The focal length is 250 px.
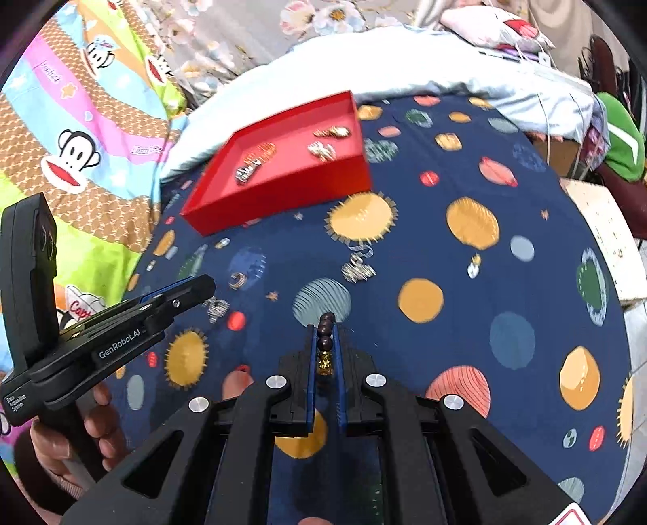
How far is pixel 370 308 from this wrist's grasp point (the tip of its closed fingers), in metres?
0.071

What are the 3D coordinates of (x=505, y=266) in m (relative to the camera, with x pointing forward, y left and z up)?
(0.165, -0.147, 0.005)

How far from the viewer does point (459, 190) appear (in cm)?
21.9

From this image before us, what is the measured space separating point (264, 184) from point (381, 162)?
0.464 feet

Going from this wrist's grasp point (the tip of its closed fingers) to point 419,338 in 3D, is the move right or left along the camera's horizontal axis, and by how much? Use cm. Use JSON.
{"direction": "right", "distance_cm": 6.6}

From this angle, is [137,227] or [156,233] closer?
[156,233]

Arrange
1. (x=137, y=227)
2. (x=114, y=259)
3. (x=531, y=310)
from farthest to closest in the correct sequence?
(x=137, y=227) > (x=114, y=259) > (x=531, y=310)

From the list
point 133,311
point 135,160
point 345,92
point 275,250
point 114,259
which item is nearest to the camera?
point 133,311

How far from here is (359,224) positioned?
0.778 feet

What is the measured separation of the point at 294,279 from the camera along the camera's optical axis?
0.231 meters

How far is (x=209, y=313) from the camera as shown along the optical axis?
247 mm

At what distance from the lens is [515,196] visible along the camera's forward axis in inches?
7.55

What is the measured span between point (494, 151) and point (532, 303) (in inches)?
8.01

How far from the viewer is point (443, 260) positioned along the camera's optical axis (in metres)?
0.189

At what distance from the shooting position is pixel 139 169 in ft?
1.676

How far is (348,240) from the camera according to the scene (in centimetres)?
23.2

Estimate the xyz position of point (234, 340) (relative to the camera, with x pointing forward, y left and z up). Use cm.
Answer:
(21.9, 8.5, -6.4)

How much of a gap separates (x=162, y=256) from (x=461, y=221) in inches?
16.60

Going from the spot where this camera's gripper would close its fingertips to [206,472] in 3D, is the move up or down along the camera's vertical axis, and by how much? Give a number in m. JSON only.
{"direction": "down", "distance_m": 0.020}

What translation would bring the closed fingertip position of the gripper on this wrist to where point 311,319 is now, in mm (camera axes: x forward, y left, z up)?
(74, 12, -2)

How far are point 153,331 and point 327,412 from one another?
0.126 meters

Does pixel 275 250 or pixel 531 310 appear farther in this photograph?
pixel 275 250

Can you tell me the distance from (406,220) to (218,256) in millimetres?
220

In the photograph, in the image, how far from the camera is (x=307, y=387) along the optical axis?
0.080 meters

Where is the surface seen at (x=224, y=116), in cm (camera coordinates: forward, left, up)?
(56.8, 28.4, 44.3)

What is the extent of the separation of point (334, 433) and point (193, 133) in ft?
2.667

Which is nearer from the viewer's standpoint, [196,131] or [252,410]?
[252,410]
